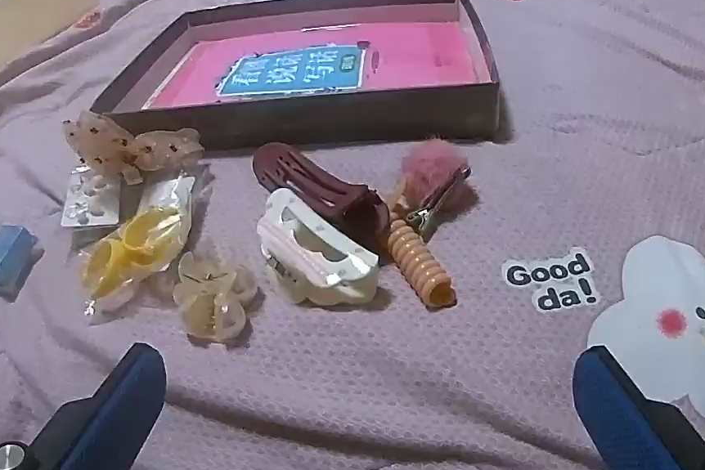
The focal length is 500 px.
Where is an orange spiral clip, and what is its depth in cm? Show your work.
Position in the image: (420, 264)
Edges: (389, 226), (449, 307)
Apparent size = √((449 − 389)² + (307 − 226)²) = 101 px
Real size ≈ 5.4 cm
Distance = focal length × real size ÷ apparent size = 500 × 5.4 ÷ 101 = 26.7 cm
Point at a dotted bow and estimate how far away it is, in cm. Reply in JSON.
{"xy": [128, 147], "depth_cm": 29.2}
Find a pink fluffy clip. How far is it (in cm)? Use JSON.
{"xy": [436, 173], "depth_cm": 27.4}
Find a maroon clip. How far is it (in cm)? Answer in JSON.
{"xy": [316, 182], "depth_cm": 30.2}
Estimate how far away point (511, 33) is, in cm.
44.6
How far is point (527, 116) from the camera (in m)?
0.344
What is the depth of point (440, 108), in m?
0.320
